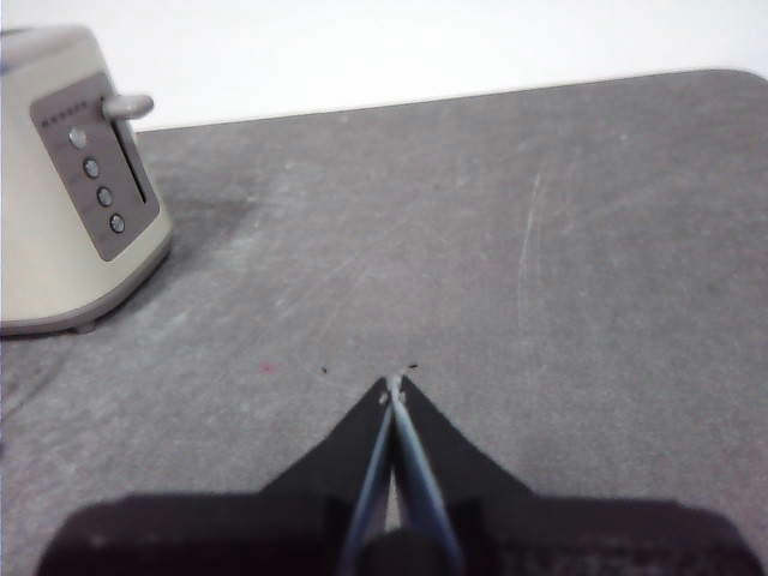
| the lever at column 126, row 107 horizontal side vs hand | left |
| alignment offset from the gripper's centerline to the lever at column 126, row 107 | 7 inches to the left; 2 inches up |
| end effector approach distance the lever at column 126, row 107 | 11 inches |
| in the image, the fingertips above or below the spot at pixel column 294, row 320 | below |
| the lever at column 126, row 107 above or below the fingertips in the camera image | above |
